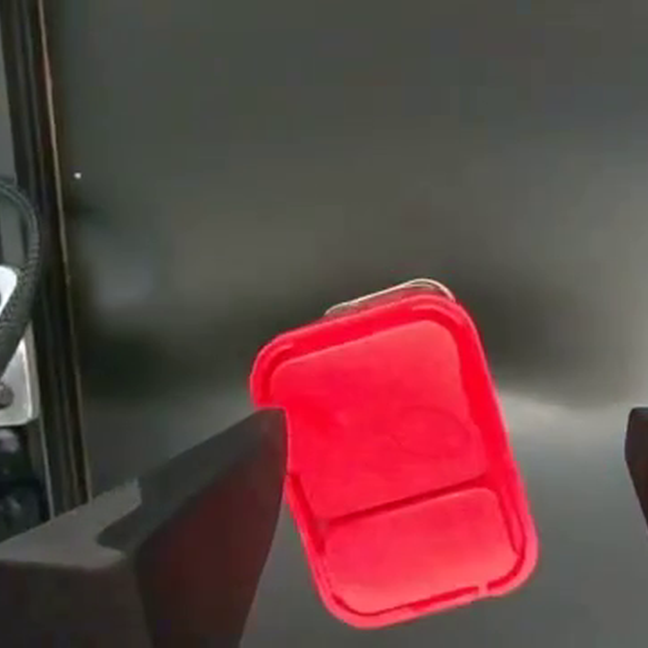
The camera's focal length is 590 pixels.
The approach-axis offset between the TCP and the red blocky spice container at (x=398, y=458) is 0.7 cm.
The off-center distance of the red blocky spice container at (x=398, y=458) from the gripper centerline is 1.2 cm to the left.
